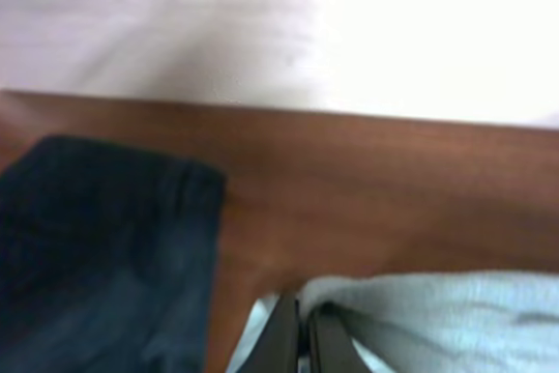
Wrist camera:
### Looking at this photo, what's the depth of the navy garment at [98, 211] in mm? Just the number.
277

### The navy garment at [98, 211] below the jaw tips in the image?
no

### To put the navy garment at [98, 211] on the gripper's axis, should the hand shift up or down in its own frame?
down

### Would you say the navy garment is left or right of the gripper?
left

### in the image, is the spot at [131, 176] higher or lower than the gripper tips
higher

